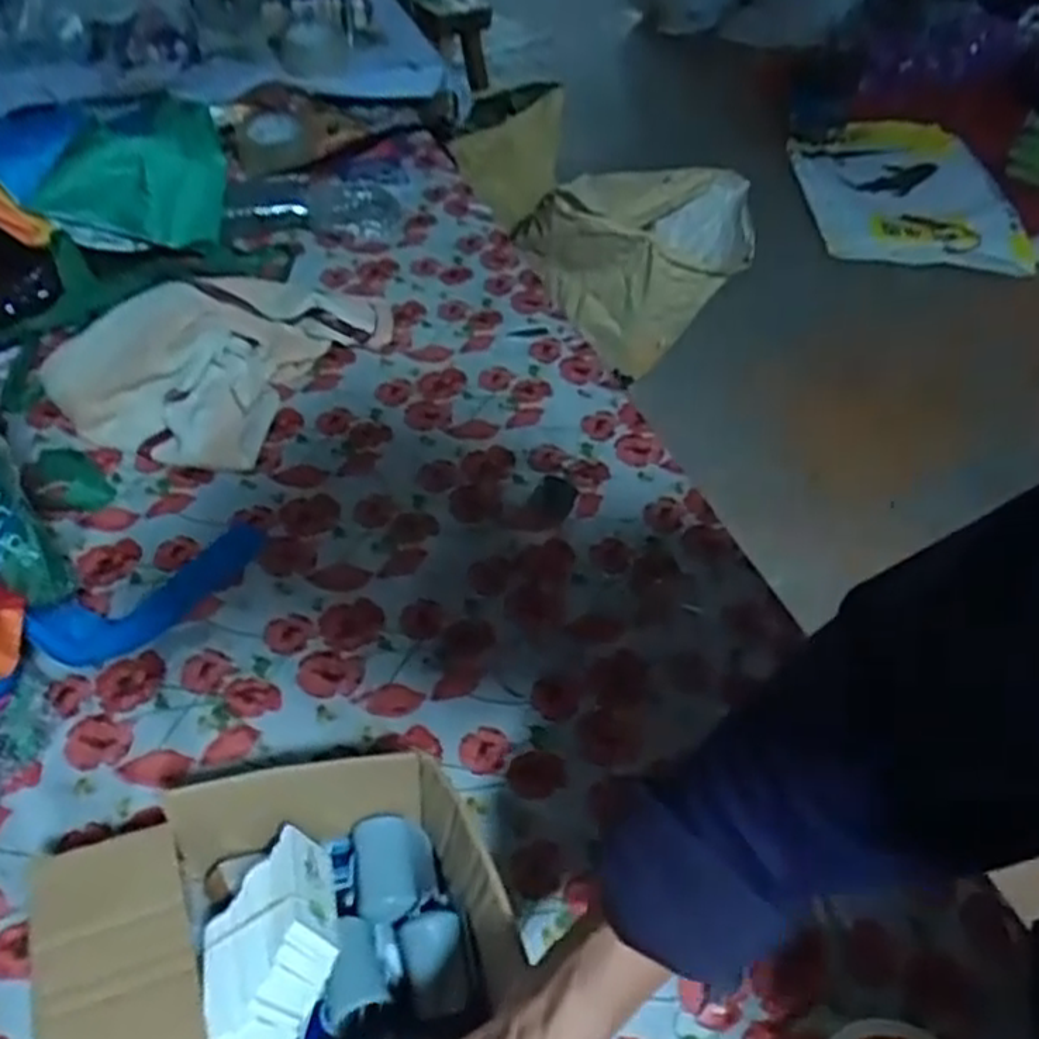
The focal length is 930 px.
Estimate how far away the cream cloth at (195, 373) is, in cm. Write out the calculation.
Edge pixels: (40, 379), (391, 313)
Physical size ≈ 35.5 cm
Size in pixels = sqrt((391 - 40)^2 + (379 - 313)^2) = 357 px
Distance = focal length * physical size / size in pixels = 930 * 35.5 / 357 = 92.5 cm
